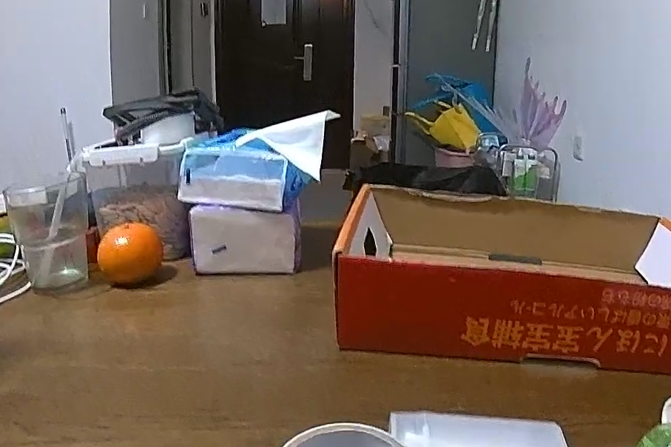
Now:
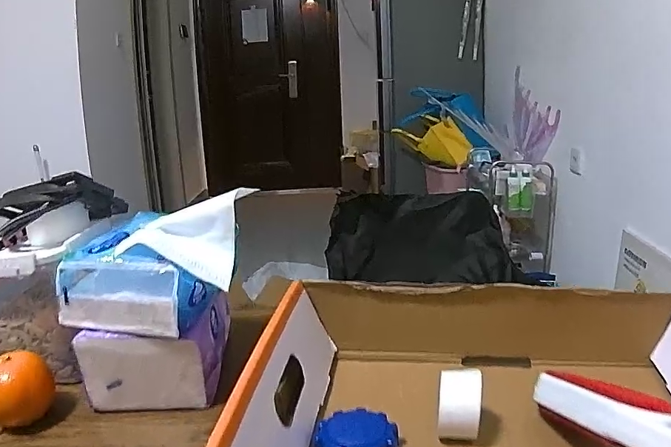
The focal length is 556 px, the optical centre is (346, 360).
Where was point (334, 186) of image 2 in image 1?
[342, 168]
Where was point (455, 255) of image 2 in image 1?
hidden
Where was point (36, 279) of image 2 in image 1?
[154, 169]
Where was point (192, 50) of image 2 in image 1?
[212, 28]
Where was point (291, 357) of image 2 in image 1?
[369, 230]
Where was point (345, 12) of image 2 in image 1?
[362, 0]
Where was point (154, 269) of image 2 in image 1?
[268, 157]
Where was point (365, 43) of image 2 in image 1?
[379, 31]
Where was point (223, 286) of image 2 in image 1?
[313, 180]
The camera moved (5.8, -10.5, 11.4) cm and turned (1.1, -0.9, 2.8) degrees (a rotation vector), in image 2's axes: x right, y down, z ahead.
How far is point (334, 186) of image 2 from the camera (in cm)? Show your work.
Same point in image 1: (342, 168)
Lens distortion: too large to triangulate
Depth by eye: about 454.5 cm
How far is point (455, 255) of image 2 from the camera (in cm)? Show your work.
Same point in image 1: hidden, so can't triangulate
Depth by eye: about 148.3 cm
